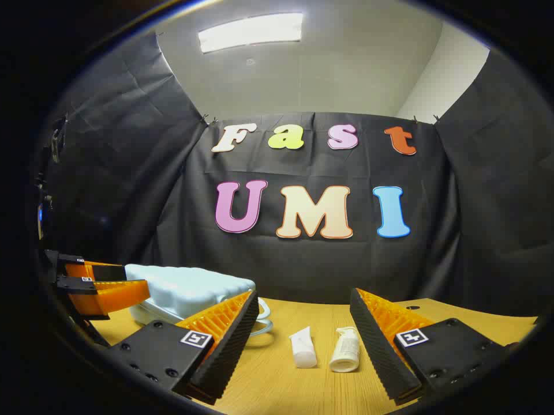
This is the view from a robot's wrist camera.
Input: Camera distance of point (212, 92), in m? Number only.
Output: 2.138
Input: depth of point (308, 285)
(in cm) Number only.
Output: 73.1
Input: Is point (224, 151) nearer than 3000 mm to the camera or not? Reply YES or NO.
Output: YES.
